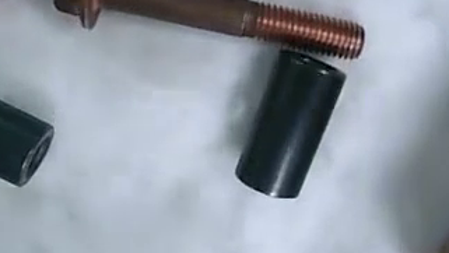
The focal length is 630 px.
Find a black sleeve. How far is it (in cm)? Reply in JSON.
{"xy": [291, 123], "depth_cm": 15.2}
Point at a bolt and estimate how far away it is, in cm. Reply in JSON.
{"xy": [197, 2], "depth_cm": 15.0}
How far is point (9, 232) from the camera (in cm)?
18.2
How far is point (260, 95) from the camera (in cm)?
16.7
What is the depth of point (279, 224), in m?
0.180
